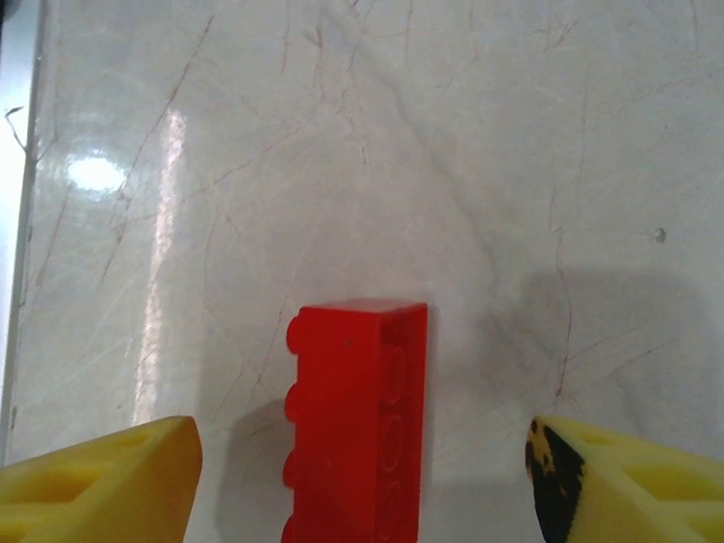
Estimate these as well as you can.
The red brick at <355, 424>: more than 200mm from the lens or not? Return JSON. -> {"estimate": false}
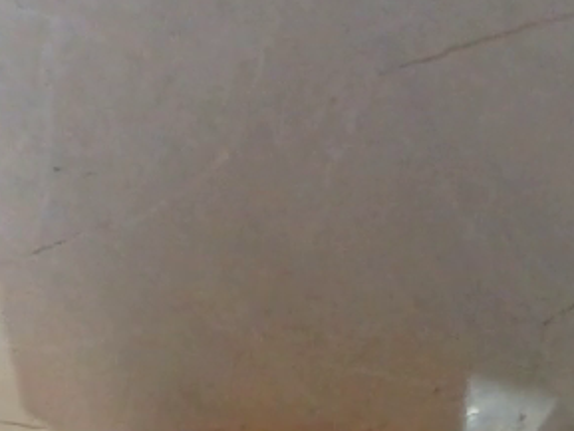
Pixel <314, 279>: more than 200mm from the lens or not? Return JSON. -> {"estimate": false}
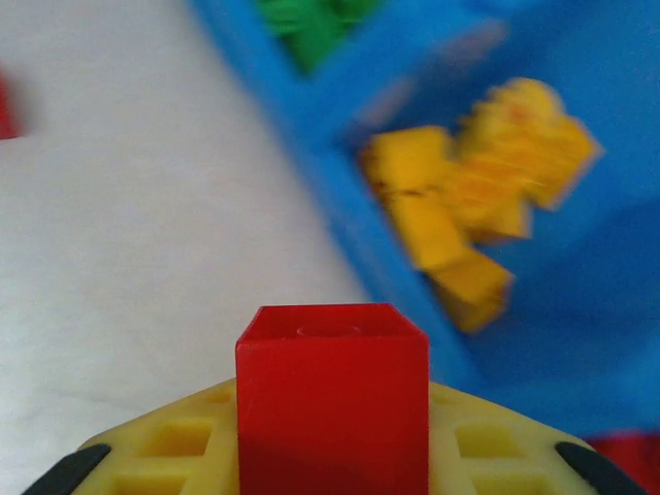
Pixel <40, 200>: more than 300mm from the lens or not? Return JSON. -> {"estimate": false}
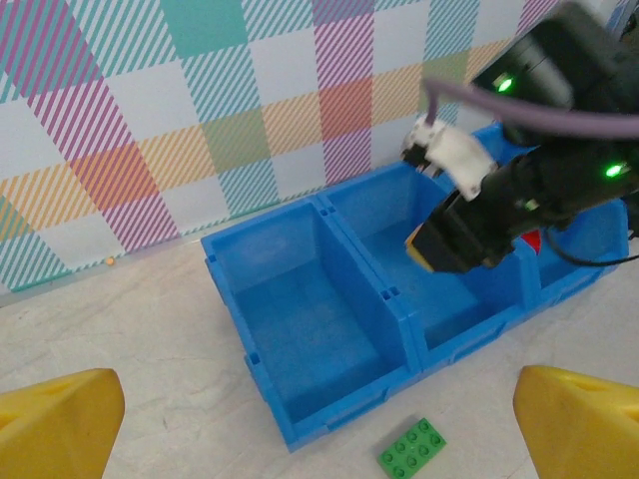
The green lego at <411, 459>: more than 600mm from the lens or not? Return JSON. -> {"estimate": false}
